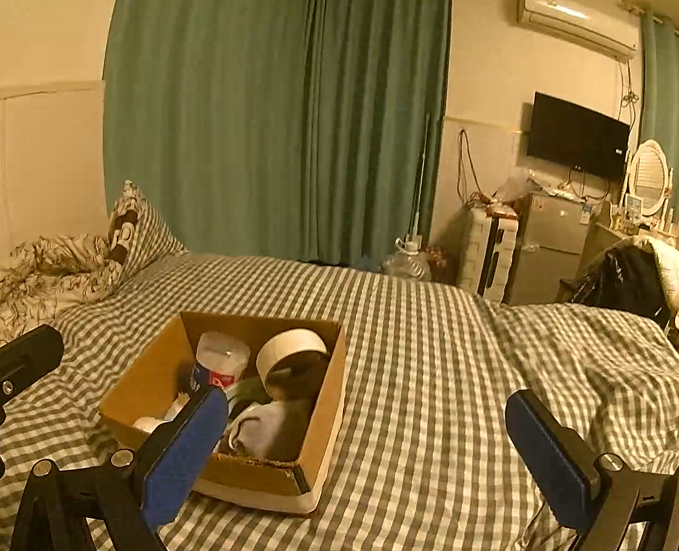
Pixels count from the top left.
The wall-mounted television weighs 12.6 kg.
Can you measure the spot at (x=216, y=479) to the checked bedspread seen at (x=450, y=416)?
Just about 278 mm.
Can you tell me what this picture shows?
A bedroom with a cardboard box of odds and ends on a checked bed, green curtains behind it, and gripper jaws in the foreground.
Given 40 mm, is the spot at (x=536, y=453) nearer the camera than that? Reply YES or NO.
NO
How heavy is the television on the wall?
12.6 kg
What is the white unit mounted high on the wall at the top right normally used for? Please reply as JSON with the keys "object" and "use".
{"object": "air conditioner", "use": "cooling or heating the air in a room"}
